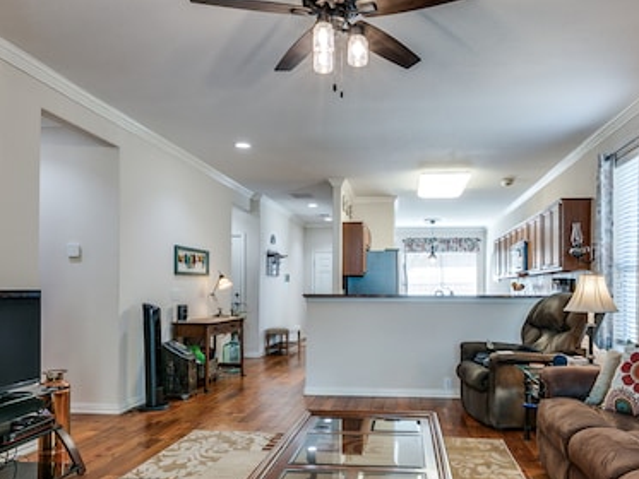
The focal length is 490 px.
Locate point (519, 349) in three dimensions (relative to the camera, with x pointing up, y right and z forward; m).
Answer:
(-1.01, 1.84, 4.21)

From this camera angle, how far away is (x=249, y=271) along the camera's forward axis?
7.98m

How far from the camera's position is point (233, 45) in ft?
10.3

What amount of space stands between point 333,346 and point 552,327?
224 centimetres

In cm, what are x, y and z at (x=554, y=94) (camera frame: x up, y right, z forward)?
(110, 181, 365)

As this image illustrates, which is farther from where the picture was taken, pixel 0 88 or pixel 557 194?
pixel 557 194

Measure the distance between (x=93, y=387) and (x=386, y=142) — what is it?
3.59m

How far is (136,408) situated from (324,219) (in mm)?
6086

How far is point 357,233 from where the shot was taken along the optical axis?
21.2 feet

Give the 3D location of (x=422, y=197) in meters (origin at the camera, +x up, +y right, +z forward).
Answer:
(0.61, 1.56, 7.19)

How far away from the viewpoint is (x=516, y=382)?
12.0ft

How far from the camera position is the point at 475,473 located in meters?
2.79

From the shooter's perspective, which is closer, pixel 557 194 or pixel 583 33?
pixel 583 33

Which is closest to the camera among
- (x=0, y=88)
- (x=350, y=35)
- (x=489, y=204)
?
(x=350, y=35)

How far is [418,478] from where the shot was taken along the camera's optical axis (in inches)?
70.0

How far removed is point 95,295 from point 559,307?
412 centimetres

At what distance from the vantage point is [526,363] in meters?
3.62

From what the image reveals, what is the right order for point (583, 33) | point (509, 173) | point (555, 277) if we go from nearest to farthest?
point (583, 33), point (555, 277), point (509, 173)

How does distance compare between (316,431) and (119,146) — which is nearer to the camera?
(316,431)

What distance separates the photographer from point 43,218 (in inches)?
186

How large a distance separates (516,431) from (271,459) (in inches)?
99.5

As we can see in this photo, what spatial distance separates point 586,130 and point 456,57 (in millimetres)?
2038

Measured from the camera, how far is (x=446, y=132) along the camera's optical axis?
4.60 meters
